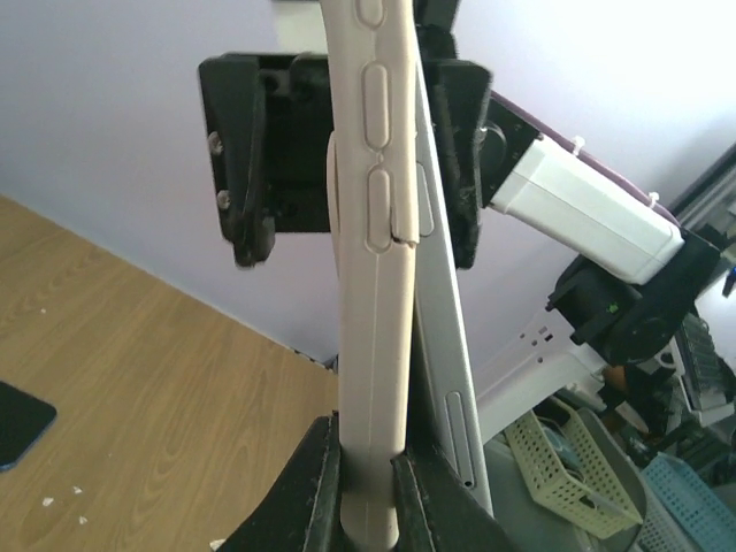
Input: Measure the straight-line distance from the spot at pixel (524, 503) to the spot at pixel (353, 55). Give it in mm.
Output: 865 mm
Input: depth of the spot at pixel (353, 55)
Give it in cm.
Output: 6 cm
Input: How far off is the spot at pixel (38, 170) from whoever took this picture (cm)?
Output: 64 cm
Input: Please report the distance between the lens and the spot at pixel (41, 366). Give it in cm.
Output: 45 cm
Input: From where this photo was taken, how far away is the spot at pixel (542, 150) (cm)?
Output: 28 cm
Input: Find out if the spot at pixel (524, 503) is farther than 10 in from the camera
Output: yes
